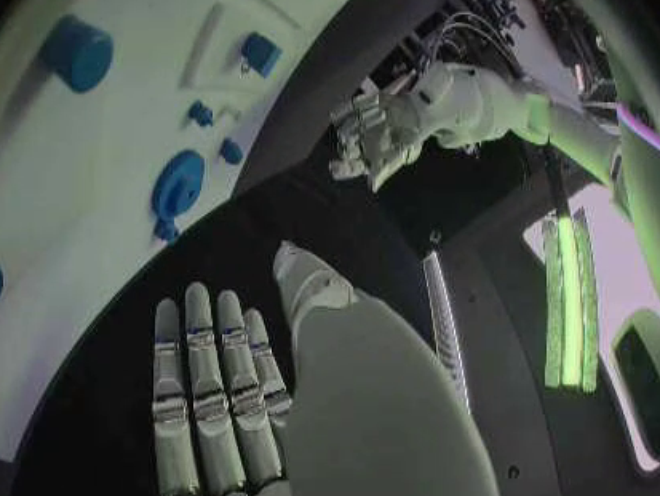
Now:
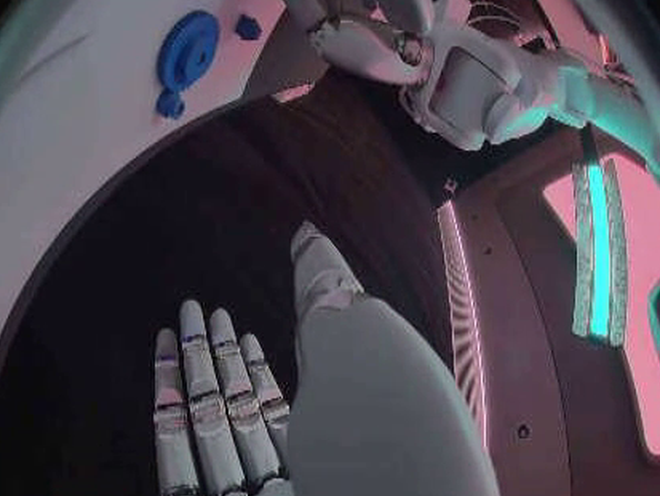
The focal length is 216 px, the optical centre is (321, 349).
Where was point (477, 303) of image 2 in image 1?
[462, 349]
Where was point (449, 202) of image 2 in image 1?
[434, 253]
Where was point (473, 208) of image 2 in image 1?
[457, 257]
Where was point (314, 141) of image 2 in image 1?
[302, 206]
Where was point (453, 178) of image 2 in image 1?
[437, 229]
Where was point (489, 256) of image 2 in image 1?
[474, 304]
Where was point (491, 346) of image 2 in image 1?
[477, 391]
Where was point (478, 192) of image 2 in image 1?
[462, 241]
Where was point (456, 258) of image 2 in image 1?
[442, 307]
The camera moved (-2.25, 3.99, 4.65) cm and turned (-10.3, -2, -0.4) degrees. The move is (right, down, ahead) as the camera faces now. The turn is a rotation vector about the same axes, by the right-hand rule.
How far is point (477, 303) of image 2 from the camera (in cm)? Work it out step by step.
Match in image 1: (462, 349)
Lens distortion: too large to triangulate
Depth by eye: about 156.3 cm
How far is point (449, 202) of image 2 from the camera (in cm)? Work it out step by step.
Match in image 1: (434, 253)
Lens distortion: too large to triangulate
Depth by eye: about 226.2 cm
